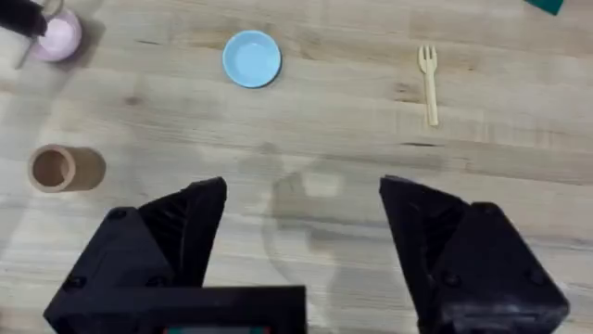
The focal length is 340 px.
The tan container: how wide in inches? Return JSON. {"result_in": 2.2}
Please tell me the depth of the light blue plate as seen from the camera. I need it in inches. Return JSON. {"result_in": 18.5}
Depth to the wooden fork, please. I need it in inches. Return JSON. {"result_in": 18.8}
